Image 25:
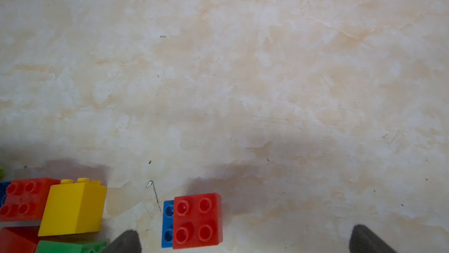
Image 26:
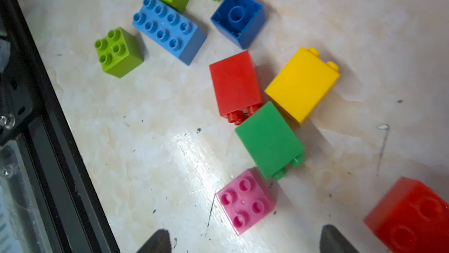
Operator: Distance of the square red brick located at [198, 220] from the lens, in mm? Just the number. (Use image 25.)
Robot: 154
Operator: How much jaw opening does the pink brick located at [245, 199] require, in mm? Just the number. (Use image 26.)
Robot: 33
